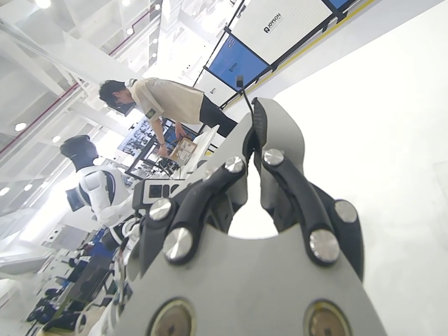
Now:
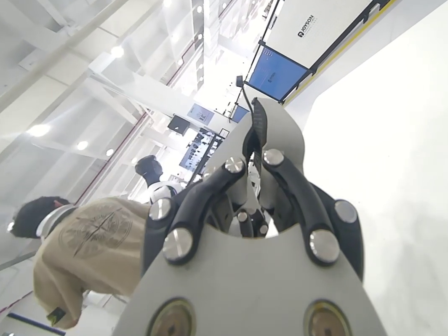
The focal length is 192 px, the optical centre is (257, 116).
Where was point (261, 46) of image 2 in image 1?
[226, 34]
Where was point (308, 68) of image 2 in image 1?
[269, 64]
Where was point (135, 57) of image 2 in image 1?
[68, 14]
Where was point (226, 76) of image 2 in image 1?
[184, 57]
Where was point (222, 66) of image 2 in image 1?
[181, 46]
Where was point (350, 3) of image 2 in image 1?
[314, 10]
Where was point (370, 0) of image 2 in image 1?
[330, 12]
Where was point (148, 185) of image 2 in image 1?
[77, 169]
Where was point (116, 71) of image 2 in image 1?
[38, 26]
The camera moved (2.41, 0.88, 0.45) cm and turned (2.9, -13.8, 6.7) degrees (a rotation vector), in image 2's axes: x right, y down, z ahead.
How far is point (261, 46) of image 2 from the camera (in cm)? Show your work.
In image 1: (226, 34)
Lens distortion: small
Corrected for the turn = (226, 34) rotated by (-2.9, 13.8, -6.7) degrees = (264, 48)
Parallax in x = 264 - 261 = 3 px, too small to triangulate
Estimated depth: about 313.8 cm
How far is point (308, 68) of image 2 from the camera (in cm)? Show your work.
In image 1: (269, 64)
Lens distortion: small
Corrected for the turn = (269, 64) rotated by (-2.9, 13.8, -6.7) degrees = (311, 69)
Parallax in x = 311 - 308 = 3 px, too small to triangulate
Estimated depth: about 313.0 cm
